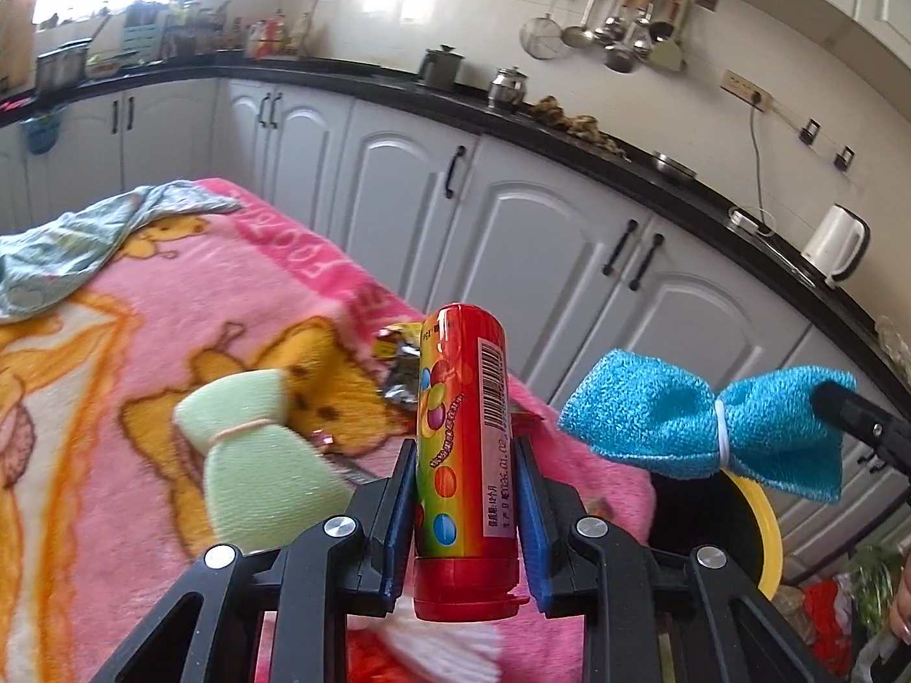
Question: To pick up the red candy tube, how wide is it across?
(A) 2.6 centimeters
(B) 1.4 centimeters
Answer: A

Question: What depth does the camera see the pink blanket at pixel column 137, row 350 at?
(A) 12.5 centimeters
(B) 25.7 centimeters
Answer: B

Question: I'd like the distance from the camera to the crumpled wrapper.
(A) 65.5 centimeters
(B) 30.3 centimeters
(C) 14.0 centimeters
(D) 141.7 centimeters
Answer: B

